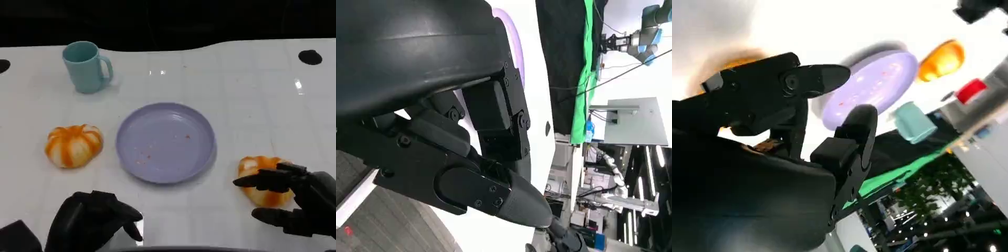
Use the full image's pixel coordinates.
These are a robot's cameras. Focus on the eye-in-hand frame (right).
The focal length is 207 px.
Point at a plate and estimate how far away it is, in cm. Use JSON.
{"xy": [874, 86], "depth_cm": 38.0}
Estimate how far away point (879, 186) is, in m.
1.195
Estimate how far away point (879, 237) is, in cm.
85.9
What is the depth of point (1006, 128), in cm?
202.7
